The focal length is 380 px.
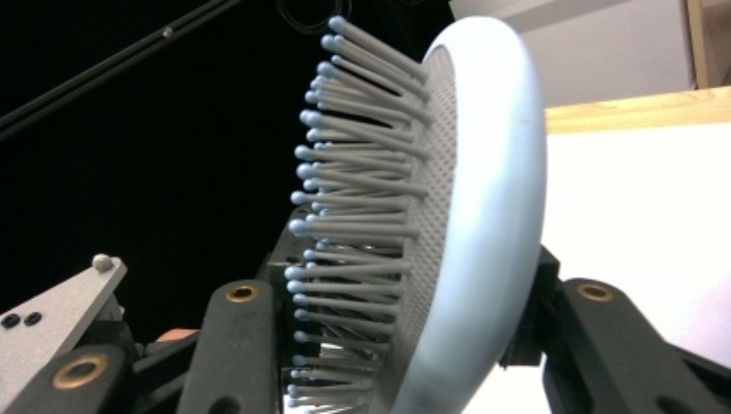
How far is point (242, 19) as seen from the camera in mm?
1181

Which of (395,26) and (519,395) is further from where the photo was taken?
(395,26)

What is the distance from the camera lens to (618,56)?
123.5 centimetres

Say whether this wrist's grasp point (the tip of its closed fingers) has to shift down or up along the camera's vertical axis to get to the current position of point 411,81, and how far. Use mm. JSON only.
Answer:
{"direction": "up", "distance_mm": 33}

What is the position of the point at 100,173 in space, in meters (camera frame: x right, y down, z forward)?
(-0.702, -0.089, 0.990)

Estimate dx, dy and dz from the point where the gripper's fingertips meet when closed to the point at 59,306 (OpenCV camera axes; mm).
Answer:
(-117, 29, 19)

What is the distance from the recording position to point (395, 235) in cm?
7.4

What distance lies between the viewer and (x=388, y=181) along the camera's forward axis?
0.252ft

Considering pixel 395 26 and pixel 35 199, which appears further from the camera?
pixel 395 26

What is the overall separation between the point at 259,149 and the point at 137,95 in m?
0.382

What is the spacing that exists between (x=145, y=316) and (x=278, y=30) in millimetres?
1004

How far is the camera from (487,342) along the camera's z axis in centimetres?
6.1

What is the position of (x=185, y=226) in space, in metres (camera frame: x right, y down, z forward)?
(-0.551, 0.062, 1.149)

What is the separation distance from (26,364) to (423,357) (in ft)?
0.414

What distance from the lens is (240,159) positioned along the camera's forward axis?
4.048ft

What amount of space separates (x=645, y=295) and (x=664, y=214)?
74 millimetres

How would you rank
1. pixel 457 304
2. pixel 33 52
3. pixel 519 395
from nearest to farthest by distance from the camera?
pixel 457 304
pixel 519 395
pixel 33 52

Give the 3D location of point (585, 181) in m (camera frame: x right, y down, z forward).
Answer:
(0.195, -0.022, 0.330)

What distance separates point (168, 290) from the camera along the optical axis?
1.140m

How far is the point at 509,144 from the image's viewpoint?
0.193ft

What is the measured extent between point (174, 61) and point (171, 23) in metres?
0.101

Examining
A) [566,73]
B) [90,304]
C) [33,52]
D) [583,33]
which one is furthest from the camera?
[566,73]

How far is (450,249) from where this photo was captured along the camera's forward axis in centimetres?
6.2

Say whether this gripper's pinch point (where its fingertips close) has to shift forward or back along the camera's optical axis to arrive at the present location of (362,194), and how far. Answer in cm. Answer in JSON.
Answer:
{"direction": "back", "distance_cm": 3.0}

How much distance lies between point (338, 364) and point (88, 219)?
116.7 cm

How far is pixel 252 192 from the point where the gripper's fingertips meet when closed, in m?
1.224

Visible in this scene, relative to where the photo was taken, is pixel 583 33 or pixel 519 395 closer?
pixel 519 395
